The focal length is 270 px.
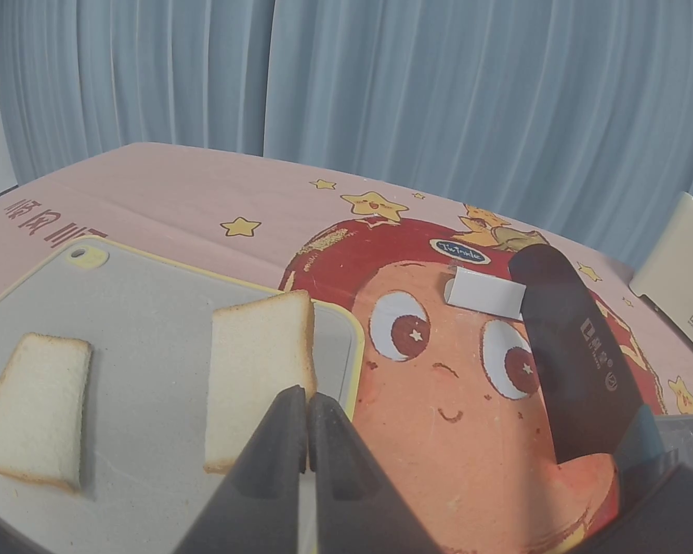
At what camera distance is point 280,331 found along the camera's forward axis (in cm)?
11.4

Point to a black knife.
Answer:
(577,357)

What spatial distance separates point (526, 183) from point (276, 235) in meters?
0.864

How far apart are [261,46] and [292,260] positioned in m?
0.887

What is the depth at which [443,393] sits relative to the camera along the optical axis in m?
0.141

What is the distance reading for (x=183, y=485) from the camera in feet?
0.257

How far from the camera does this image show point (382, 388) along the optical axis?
13.7 cm

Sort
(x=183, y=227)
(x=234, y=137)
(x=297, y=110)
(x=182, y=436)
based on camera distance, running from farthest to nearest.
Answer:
(x=234, y=137) > (x=297, y=110) > (x=183, y=227) > (x=182, y=436)

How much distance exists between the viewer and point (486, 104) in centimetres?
65.1

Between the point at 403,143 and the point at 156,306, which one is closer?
the point at 156,306

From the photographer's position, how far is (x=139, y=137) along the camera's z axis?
3.177ft

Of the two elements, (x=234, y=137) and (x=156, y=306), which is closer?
(x=156, y=306)

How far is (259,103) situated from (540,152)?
925 millimetres

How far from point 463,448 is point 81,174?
54.7 cm

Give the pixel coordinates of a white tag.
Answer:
[487, 293]

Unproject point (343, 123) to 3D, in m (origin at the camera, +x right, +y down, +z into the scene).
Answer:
(-0.001, -0.489, 0.791)

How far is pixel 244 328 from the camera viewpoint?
0.391 feet

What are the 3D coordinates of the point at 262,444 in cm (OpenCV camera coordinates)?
(-2.1, 4.4, 6.2)

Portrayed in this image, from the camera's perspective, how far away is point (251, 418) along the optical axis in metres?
0.091
